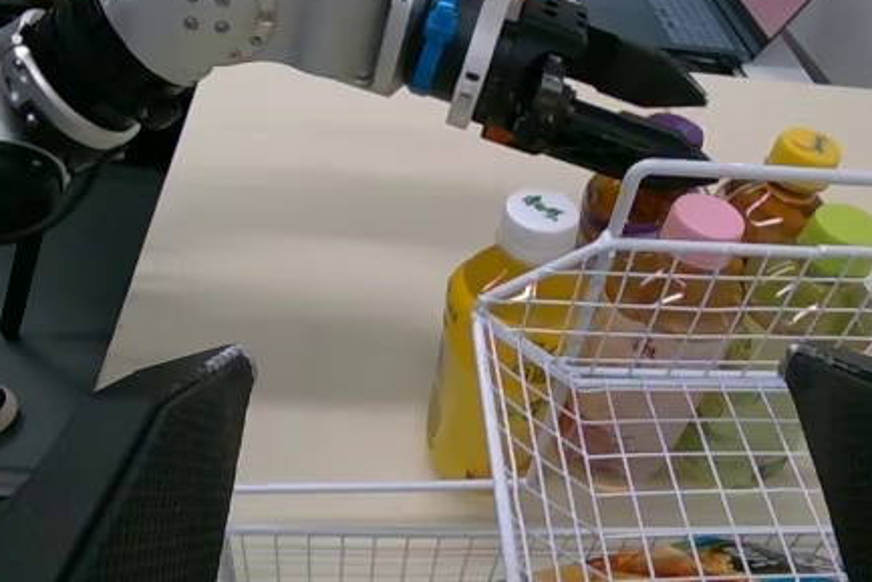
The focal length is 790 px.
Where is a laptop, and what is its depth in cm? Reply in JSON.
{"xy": [717, 5], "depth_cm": 119.4}
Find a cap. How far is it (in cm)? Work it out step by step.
Pixel: (538, 220)
Opposite edges: (501, 219), (574, 234)
Span in pixels = √((574 - 501)² + (234 - 219)²) = 75 px
Real span ≈ 2.9 cm
Depth = focal length · real span / span in pixels = 790 · 2.9 / 75 = 30.5 cm
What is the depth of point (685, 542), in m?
0.30
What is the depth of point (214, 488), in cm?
8.9
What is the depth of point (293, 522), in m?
0.36
